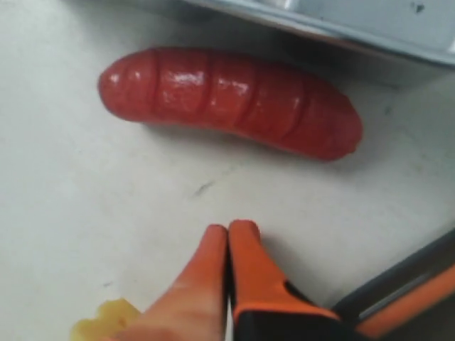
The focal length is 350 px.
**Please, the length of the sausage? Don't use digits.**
Nine centimetres

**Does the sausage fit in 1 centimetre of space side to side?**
No

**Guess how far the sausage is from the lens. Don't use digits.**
Eleven centimetres

